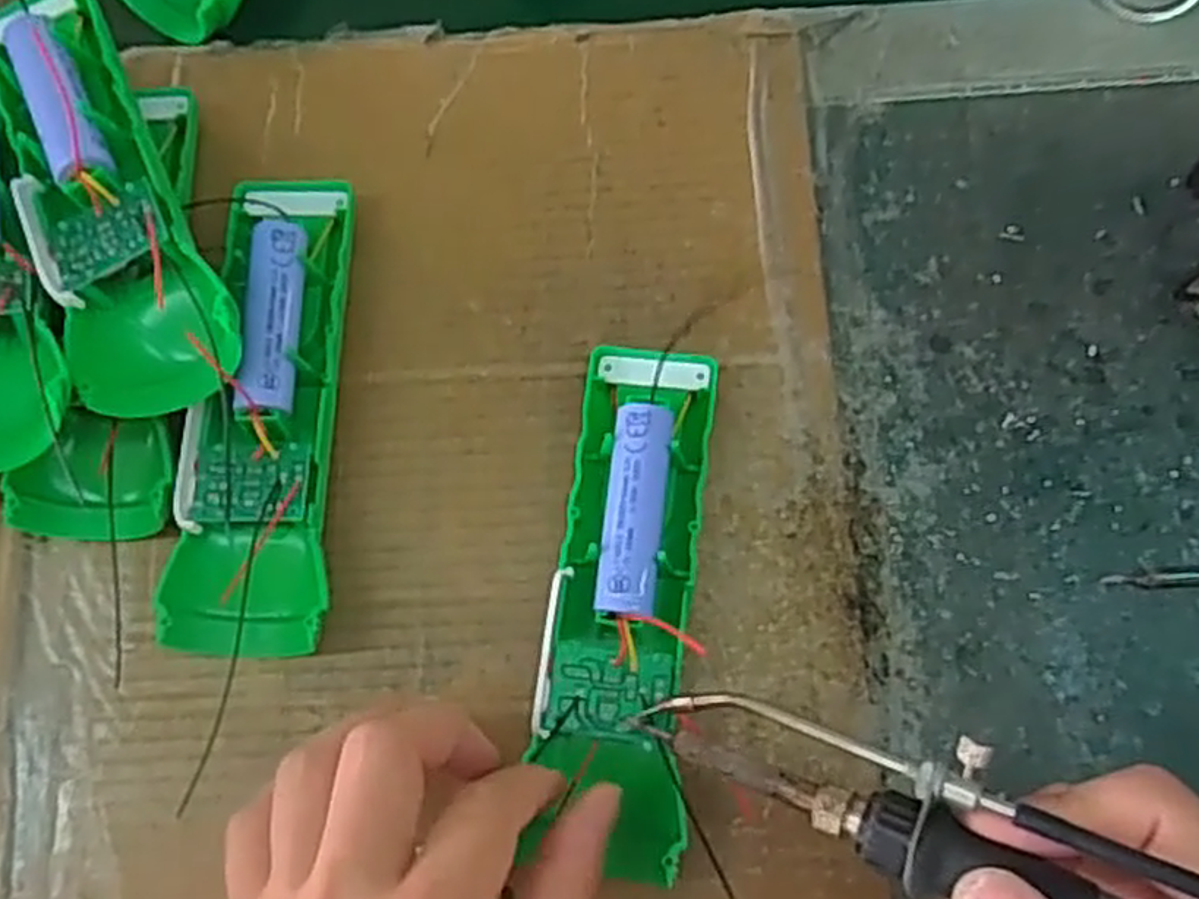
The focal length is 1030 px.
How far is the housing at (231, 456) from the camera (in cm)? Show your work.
Endpoints: (270, 183), (237, 657)
Actual size ≈ 15.4 cm
Size in pixels = √((270 − 237)² + (657 − 183)²) = 475 px
Depth = focal length × actual size ÷ size in pixels = 1030 × 15.4 ÷ 475 = 33.4 cm
